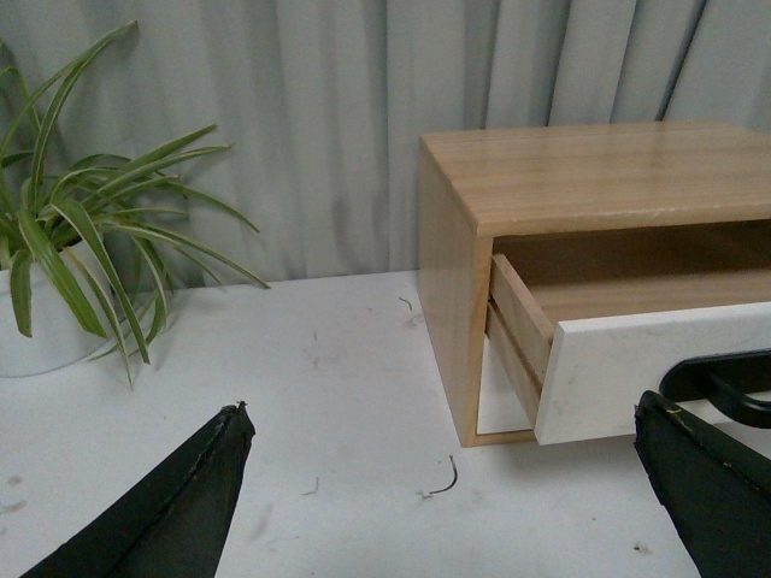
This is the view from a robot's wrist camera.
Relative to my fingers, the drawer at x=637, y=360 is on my right.
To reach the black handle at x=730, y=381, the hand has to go right.
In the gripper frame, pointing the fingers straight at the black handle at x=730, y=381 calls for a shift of 17.0 cm to the right and 9.2 cm down.
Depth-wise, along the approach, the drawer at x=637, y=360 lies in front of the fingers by 11.3 cm.
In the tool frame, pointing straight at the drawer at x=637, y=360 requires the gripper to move down.
